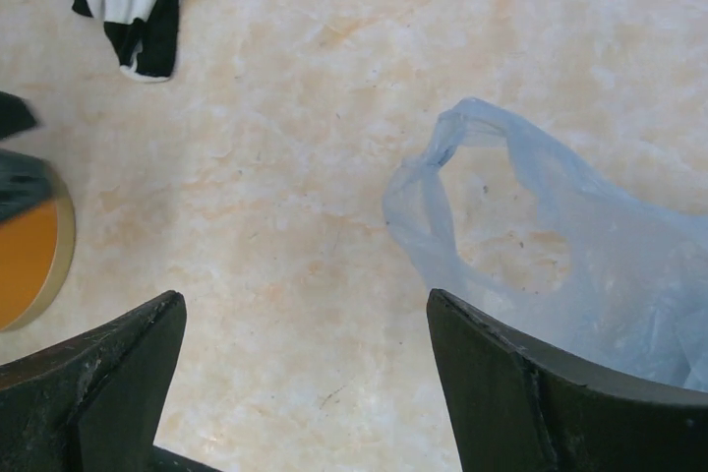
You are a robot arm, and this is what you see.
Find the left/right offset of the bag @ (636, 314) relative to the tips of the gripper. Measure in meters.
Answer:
0.252 m right, more or less.
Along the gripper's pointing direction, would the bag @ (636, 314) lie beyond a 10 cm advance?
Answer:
no
